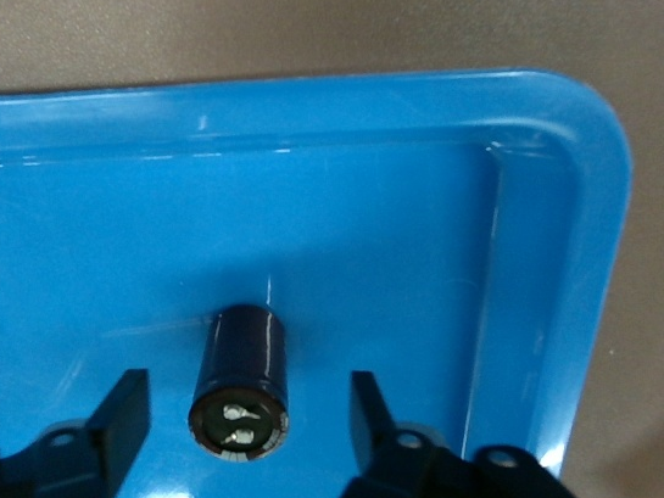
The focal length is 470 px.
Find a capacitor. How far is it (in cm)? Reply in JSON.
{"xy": [240, 382], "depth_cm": 13.3}
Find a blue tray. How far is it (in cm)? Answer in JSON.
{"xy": [68, 236], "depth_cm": 16.0}
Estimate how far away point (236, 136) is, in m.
0.13
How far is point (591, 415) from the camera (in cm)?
19.2
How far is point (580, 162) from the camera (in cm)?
12.5
